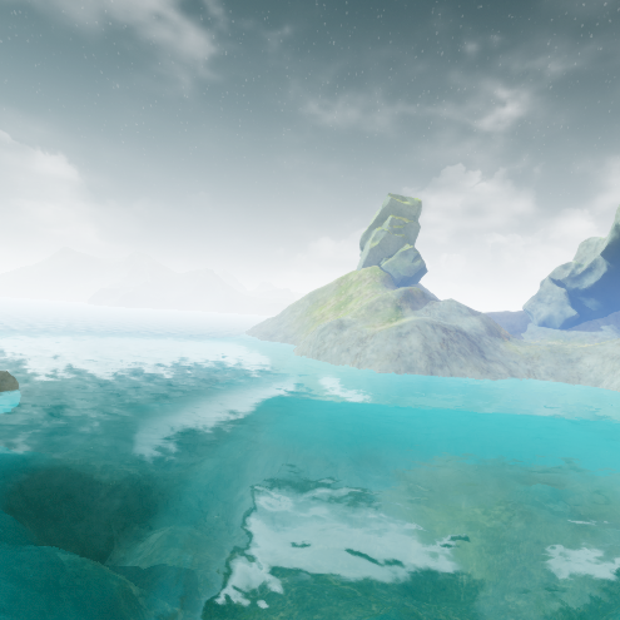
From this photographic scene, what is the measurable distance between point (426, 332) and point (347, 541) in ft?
65.8

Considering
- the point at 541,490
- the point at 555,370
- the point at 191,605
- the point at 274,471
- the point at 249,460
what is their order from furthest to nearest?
the point at 555,370, the point at 249,460, the point at 274,471, the point at 541,490, the point at 191,605

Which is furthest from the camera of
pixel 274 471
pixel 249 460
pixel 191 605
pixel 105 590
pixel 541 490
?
pixel 249 460

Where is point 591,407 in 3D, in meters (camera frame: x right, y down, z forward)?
(21.98, 7.59, 30.32)

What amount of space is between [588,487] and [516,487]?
4.06 m

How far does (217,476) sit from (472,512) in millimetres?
15980

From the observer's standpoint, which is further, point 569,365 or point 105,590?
point 569,365

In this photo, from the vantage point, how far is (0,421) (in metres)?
39.6

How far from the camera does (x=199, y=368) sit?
182 ft

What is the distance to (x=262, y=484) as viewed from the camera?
2510cm

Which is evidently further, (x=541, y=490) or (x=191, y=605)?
(x=541, y=490)

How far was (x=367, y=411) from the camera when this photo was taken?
28839 mm

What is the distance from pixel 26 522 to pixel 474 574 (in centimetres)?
2048

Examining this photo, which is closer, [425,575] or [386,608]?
[386,608]

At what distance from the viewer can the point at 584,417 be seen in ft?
96.4

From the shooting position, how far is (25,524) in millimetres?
18622

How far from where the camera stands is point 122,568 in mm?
17390

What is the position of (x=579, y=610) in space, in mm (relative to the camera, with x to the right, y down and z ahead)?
(10444, 11611, 15278)

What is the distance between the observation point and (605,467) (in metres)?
22.2

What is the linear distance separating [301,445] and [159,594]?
12.0m

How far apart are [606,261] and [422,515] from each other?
168 feet

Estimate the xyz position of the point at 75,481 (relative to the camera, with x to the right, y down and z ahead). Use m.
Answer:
(-12.68, 9.33, 22.71)

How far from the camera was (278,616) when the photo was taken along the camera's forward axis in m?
14.4
